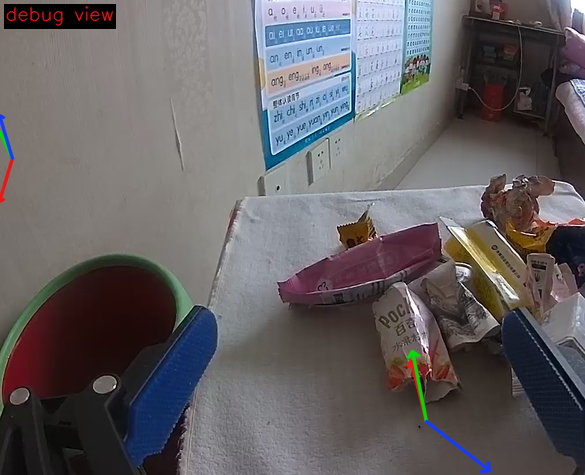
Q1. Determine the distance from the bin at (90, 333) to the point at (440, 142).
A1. 72.7 inches

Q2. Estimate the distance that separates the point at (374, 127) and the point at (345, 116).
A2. 8.4 inches

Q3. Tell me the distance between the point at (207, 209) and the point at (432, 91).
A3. 55.9 inches

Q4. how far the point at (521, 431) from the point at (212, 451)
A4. 9.0 inches

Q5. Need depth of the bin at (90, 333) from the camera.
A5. 15.3 inches

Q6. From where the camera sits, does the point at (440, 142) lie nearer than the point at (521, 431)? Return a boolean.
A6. false

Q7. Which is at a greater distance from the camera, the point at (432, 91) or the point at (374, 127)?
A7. the point at (432, 91)

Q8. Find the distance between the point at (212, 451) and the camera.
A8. 8.7 inches

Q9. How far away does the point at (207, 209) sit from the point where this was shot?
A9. 24.0 inches

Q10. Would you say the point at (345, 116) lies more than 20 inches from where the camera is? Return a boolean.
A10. true

